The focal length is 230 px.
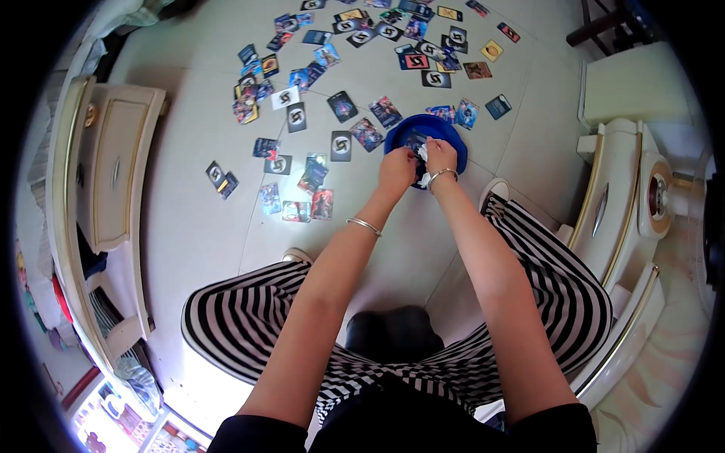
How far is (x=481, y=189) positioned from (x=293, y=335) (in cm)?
59.5

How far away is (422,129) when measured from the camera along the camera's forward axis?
0.563 meters

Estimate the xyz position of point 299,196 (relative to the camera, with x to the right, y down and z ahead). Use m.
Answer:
(-0.194, -0.098, 0.615)

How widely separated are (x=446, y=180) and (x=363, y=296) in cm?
41.2

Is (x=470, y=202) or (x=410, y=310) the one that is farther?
(x=410, y=310)

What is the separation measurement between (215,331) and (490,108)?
2.637 feet

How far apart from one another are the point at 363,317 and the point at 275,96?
2.276 feet

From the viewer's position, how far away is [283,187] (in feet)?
2.016

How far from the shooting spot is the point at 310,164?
0.595 meters

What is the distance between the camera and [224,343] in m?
0.258

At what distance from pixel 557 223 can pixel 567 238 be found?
10.4 centimetres

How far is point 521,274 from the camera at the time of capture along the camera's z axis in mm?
244

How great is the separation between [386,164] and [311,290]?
0.829ft

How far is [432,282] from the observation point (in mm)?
663

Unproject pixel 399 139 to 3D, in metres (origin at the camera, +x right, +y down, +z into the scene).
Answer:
(0.073, -0.227, 0.532)

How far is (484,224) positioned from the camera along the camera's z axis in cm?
31.4

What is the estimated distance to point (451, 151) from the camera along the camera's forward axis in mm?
410

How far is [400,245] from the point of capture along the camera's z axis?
2.059 ft

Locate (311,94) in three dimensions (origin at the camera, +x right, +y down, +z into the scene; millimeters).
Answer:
(-162, -383, 550)
